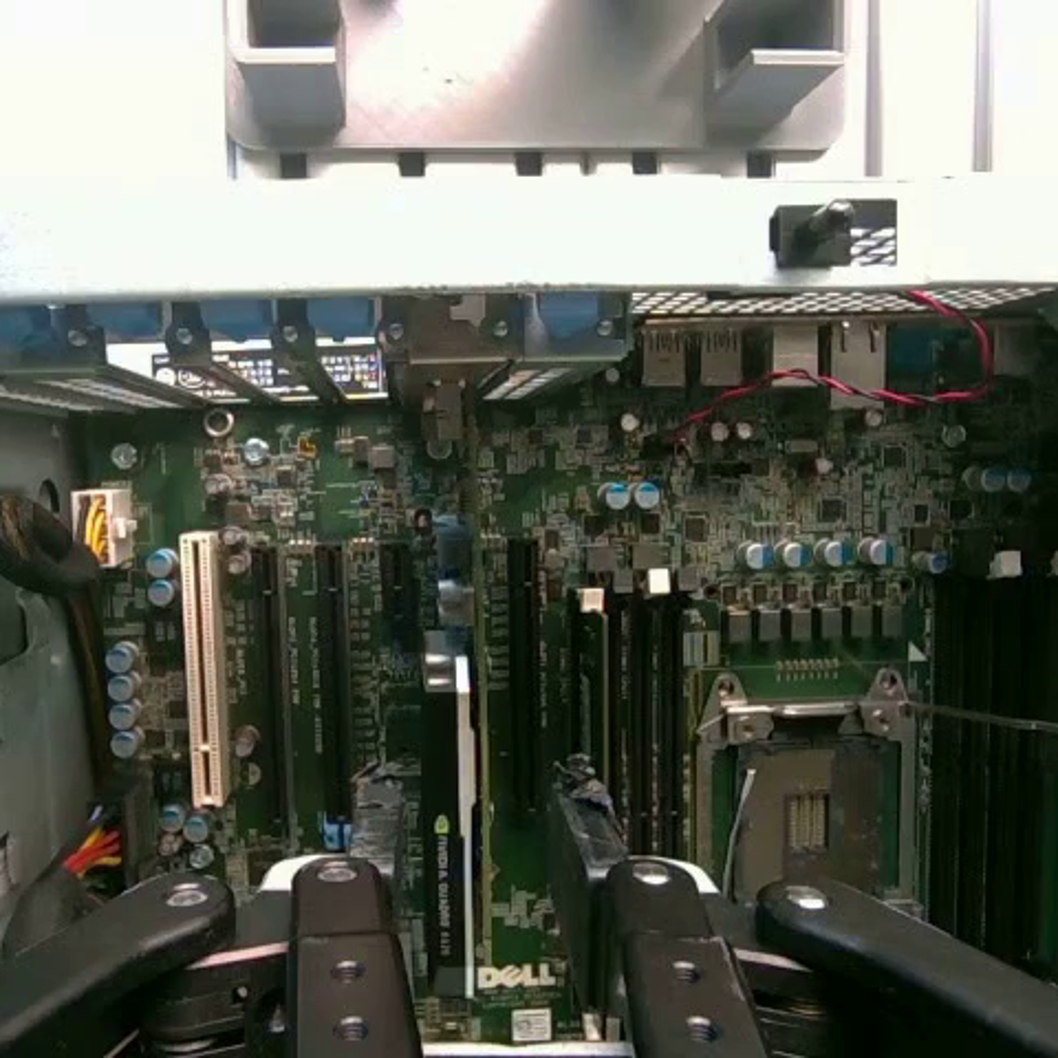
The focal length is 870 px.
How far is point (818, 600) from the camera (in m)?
0.287
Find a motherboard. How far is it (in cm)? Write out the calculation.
Position in the image: (382, 629)
Opposite edges: (120, 763), (935, 627)
Apparent size = √((935 − 120)² + (763 − 627)²) = 826 px
True size ≈ 27.4 cm
Distance = focal length × true size / apparent size = 870 × 27.4 / 826 = 28.9 cm
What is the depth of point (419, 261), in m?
0.127
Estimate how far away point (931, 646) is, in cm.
29.1
